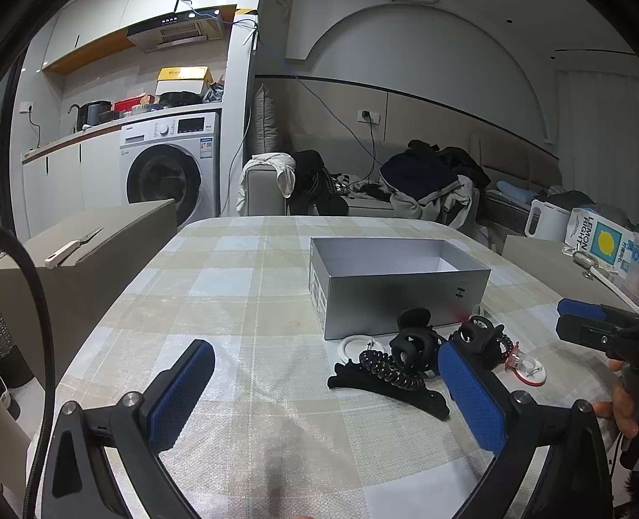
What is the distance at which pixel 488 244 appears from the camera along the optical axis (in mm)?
1524

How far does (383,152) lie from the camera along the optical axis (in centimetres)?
175.4

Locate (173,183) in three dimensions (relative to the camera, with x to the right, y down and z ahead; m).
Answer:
(-0.810, -0.425, 1.253)

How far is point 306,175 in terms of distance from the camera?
52.62 inches

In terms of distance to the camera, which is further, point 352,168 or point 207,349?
point 352,168

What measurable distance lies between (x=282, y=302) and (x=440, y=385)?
18.2cm

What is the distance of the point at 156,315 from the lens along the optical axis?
23.8cm

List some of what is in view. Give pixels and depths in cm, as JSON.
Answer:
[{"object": "red clasp", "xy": [529, 369], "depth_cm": 17.6}, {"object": "long black clip", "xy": [390, 389], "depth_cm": 16.8}, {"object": "washing machine", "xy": [168, 169], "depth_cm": 121.3}, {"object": "table", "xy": [224, 301], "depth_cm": 27.8}, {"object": "open grey box", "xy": [394, 288], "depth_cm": 22.1}]

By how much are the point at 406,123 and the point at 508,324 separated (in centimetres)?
203.2

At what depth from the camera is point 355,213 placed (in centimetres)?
127.4

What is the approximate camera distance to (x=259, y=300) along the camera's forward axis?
286 millimetres

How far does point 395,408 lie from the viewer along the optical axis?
159mm

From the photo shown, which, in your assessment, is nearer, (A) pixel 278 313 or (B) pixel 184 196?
(A) pixel 278 313

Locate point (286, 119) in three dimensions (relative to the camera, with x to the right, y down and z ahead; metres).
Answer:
(-0.246, -1.012, 1.699)

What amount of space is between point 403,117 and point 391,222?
5.388 feet

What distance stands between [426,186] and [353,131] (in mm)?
821

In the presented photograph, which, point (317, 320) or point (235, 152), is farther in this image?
point (235, 152)

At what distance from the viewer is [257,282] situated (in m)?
0.323
